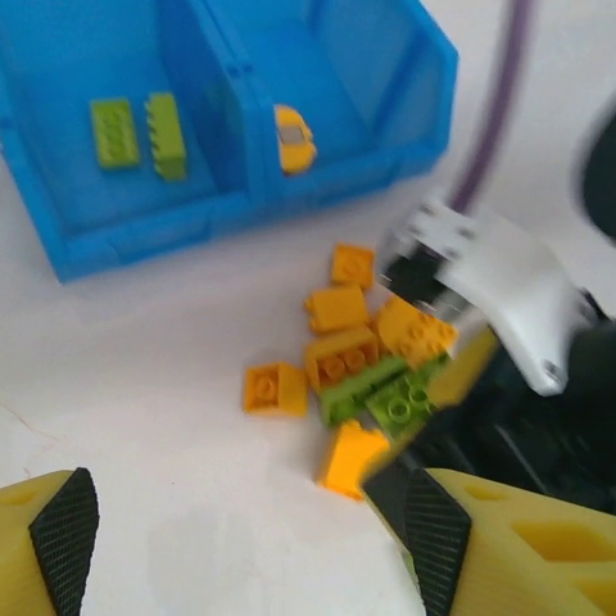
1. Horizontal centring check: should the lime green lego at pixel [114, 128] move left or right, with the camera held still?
Right.
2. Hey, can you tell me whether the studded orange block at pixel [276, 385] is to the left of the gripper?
No.
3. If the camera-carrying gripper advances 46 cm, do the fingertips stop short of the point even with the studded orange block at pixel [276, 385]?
No.
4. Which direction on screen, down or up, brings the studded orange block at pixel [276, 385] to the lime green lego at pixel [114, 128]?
Up.
